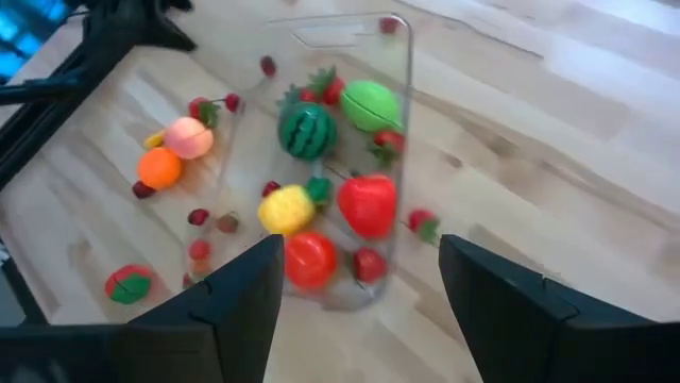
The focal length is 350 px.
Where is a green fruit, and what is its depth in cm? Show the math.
Position in the image: (369, 102)
Endpoints: (342, 108), (399, 105)
Size in pixels = √((399 - 342)² + (108 - 105)²) = 57 px
True size ≈ 5.8 cm
Depth = focal length × true size / size in pixels = 350 × 5.8 / 57 = 35.6 cm
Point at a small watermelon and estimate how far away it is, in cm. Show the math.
Position in the image: (308, 131)
Endpoints: (278, 131), (336, 131)
Size in pixels = 336 - 278 = 58 px
True size ≈ 5.9 cm
Depth = focal length × true size / size in pixels = 350 × 5.9 / 58 = 35.6 cm
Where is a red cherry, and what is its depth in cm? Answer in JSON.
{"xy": [232, 100], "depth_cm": 44.5}
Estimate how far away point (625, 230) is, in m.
0.296
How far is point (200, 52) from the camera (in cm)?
50.1
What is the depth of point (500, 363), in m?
0.076
